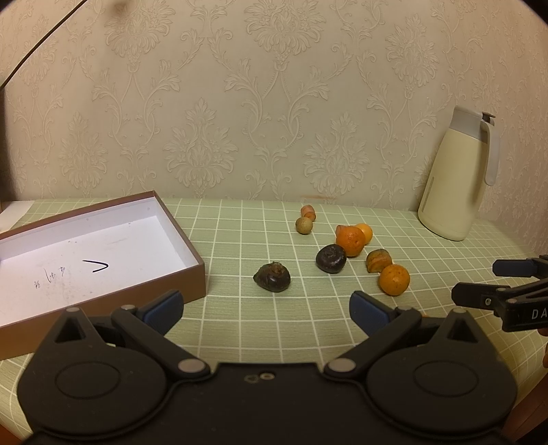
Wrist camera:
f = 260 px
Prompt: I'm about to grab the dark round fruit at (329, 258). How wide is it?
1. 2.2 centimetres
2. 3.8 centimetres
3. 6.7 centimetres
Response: 2. 3.8 centimetres

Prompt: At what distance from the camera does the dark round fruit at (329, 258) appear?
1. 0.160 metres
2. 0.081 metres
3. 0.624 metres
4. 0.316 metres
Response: 4. 0.316 metres

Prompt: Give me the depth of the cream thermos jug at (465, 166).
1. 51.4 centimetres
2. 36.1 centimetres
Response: 2. 36.1 centimetres

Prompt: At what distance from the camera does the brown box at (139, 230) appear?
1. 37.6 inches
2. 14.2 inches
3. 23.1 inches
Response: 2. 14.2 inches

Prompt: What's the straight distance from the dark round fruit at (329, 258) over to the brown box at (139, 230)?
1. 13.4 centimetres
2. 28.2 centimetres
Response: 2. 28.2 centimetres

